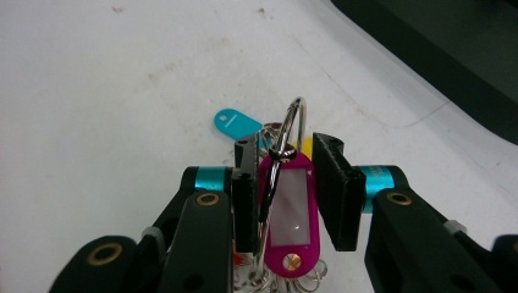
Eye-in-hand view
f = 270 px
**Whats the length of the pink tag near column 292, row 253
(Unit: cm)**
4.3 cm

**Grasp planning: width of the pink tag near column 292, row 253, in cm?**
1.6 cm

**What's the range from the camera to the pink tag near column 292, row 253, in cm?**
9.5 cm

